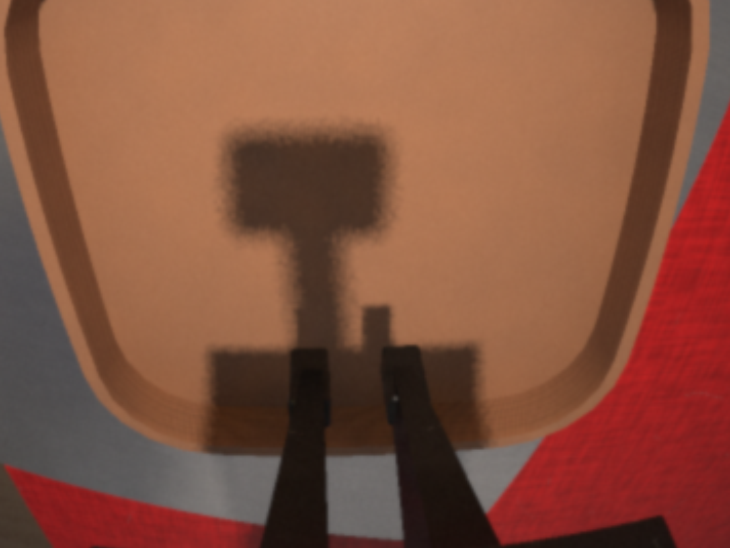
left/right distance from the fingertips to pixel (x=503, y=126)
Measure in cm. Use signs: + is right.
5.1

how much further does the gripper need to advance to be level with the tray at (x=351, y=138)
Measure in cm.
6.3

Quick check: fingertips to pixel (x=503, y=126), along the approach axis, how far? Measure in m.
0.061

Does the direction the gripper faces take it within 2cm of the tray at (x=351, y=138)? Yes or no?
No.

